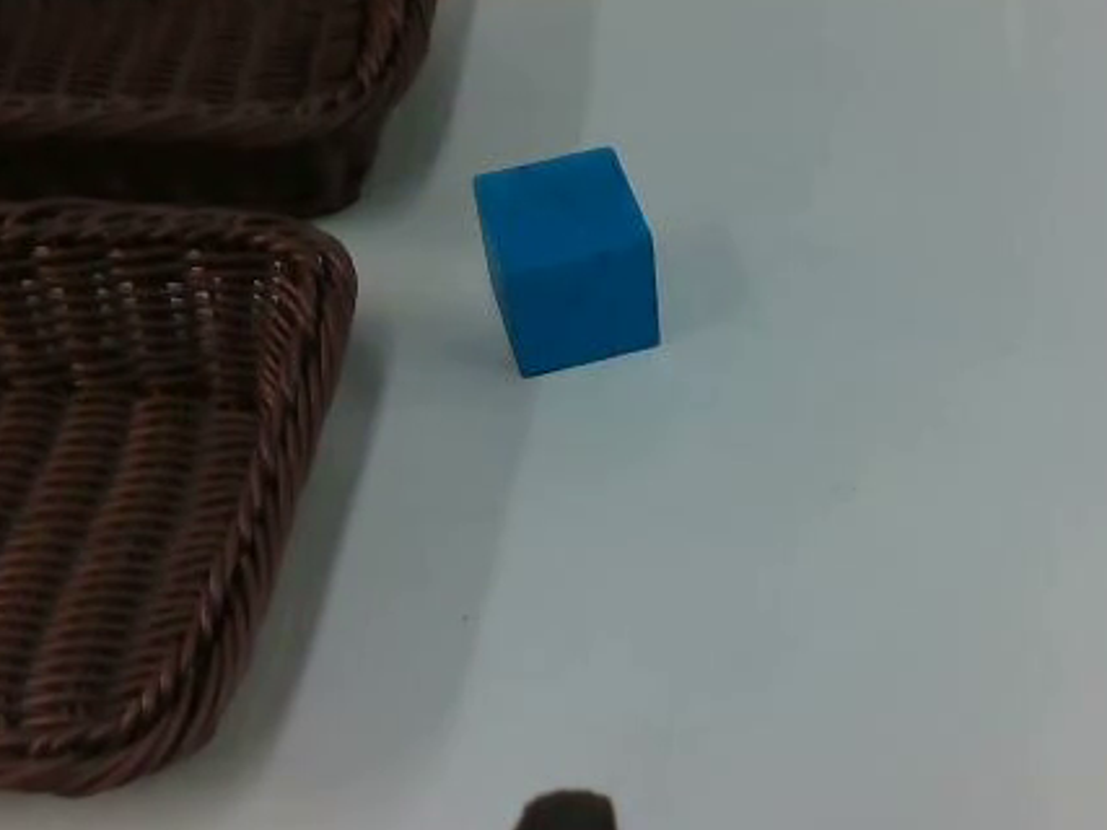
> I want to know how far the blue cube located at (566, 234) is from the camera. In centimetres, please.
Its depth is about 49.6 centimetres.
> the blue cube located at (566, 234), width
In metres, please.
It measures about 0.052 metres.
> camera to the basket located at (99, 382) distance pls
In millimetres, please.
Somewhere near 510 millimetres.
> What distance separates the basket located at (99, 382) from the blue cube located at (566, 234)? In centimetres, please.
Around 15.8 centimetres, point to point.
